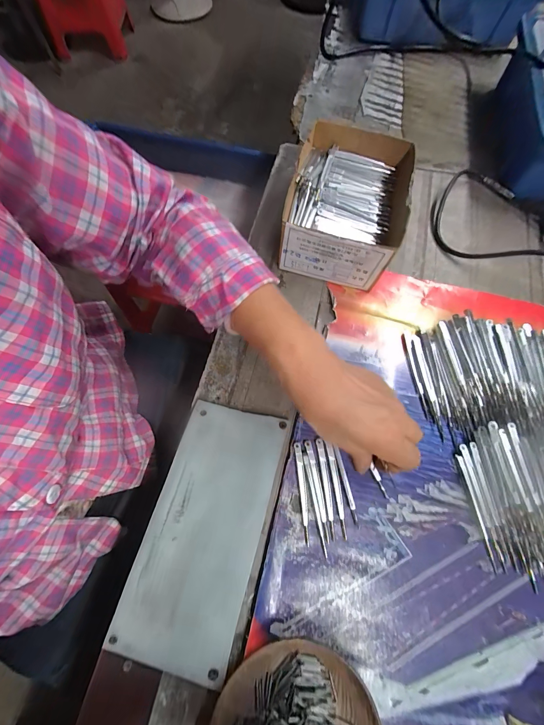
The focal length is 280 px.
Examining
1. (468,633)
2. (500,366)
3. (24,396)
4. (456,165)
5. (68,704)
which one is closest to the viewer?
(24,396)

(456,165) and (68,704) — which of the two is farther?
(68,704)

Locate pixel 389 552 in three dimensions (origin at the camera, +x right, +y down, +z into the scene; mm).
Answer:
(102, 165, 243)

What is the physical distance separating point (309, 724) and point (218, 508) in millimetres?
158

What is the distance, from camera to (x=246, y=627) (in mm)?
223

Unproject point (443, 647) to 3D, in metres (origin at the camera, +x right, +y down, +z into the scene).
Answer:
(0.137, 0.227, 0.222)

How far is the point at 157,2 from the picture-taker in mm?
1415

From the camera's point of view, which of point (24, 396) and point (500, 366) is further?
point (500, 366)

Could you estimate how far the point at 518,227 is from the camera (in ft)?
1.196

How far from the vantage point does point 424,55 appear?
0.475 meters

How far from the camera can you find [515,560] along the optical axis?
24.0 centimetres

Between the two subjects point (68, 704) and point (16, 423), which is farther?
point (68, 704)

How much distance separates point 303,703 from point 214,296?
315 millimetres

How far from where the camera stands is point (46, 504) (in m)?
0.226

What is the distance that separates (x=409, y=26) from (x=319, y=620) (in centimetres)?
80.3

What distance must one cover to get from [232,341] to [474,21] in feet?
2.111

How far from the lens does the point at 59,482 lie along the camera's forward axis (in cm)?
23.7

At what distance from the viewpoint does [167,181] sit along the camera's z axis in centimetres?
24.1

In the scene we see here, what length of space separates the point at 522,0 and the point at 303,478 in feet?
2.449

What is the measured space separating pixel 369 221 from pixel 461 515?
0.313 meters

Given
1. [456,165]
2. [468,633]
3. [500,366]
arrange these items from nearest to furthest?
[468,633]
[500,366]
[456,165]

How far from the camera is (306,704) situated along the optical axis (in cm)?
20.3

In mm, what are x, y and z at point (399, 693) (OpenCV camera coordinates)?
(97, 251, 212)
